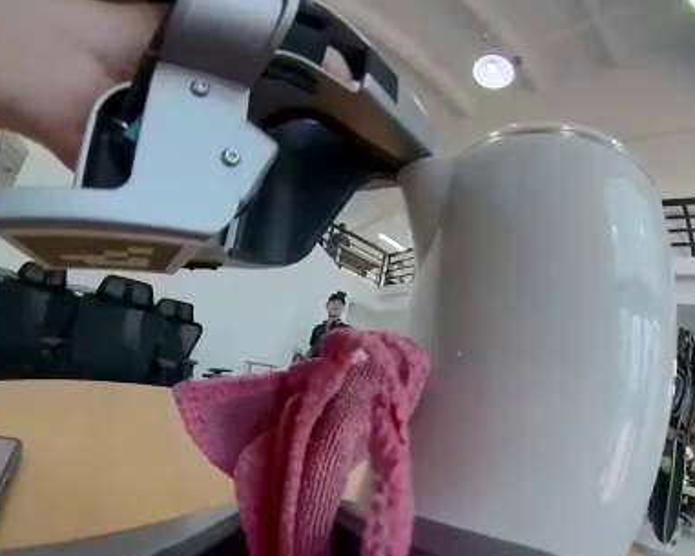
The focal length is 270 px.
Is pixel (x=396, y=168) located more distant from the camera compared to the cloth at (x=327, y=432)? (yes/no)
yes
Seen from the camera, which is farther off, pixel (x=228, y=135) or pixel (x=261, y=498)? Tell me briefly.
Pixel (x=228, y=135) is farther.
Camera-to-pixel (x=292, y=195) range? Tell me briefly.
Its depth is about 13.3 cm.
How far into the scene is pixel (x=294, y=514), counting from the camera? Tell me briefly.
Its depth is about 4.8 cm.
